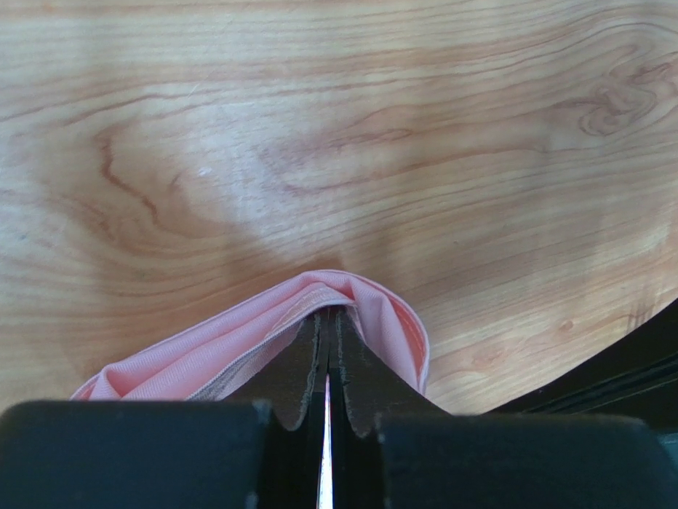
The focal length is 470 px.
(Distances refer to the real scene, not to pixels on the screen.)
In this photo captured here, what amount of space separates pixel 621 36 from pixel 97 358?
0.693ft

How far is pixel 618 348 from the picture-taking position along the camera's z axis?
0.122 metres

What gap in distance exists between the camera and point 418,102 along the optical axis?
5.80 inches

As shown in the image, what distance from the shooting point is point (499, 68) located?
0.516ft

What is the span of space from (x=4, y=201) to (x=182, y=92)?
48 millimetres

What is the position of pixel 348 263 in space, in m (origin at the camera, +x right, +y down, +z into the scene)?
(0.003, 0.003, 0.155)

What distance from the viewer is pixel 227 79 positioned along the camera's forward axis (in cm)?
11.9

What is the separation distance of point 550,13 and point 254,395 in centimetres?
15.7

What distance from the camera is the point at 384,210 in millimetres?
155

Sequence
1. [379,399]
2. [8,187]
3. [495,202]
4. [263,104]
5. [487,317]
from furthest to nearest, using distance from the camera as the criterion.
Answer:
[487,317], [495,202], [263,104], [8,187], [379,399]

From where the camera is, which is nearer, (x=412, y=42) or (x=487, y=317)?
(x=412, y=42)

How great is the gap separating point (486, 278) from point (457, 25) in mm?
94

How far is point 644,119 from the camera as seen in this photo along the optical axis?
0.202 meters

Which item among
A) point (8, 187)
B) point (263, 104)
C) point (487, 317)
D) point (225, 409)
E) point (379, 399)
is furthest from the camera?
point (487, 317)

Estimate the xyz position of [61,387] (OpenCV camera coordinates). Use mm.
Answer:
(-75, 36, 126)

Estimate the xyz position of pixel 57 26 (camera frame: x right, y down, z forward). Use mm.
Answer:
(-60, -49, 99)

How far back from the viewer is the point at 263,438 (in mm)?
33

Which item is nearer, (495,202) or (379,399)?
(379,399)

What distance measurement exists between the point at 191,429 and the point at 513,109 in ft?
0.539

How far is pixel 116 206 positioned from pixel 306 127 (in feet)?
0.179

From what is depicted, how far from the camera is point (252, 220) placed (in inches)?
5.31

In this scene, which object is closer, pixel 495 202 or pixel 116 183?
pixel 116 183

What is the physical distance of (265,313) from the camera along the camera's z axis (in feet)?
0.469
